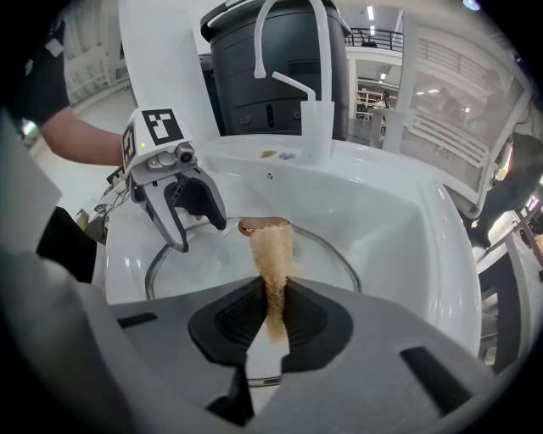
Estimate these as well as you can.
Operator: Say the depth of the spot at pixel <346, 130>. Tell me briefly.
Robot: The spot at pixel <346, 130> sits 412 millimeters from the camera.
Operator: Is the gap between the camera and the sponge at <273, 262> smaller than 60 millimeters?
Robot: nope
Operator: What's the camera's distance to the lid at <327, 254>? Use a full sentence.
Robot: The lid at <327, 254> lies at roughly 265 millimeters from the camera.
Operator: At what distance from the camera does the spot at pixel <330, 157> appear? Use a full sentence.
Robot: From the lens, the spot at pixel <330, 157> is about 233 millimeters away.
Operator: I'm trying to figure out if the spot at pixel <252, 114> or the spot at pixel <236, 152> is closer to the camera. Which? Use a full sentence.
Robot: Of the spot at pixel <252, 114> and the spot at pixel <236, 152>, nearest the camera position is the spot at pixel <236, 152>.
